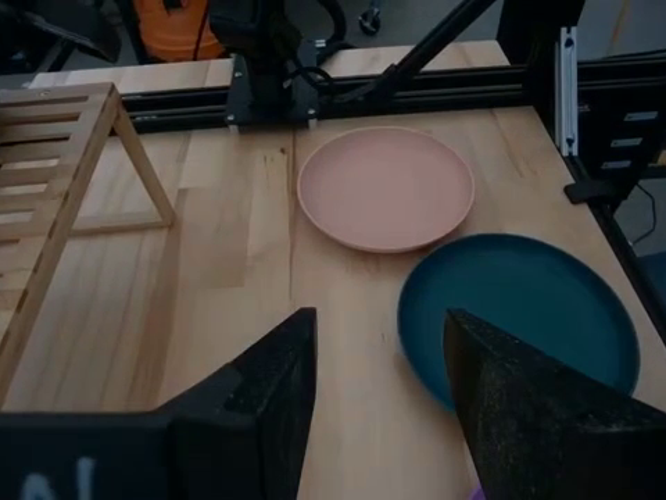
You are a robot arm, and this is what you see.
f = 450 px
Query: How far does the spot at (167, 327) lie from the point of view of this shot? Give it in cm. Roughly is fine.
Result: 43 cm
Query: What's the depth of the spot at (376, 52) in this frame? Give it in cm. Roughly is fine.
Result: 72 cm
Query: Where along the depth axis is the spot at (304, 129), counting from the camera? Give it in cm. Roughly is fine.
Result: 61 cm
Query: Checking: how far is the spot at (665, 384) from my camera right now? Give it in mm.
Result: 363 mm
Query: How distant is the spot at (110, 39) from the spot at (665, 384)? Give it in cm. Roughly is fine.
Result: 50 cm
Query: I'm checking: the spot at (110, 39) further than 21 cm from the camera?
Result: Yes
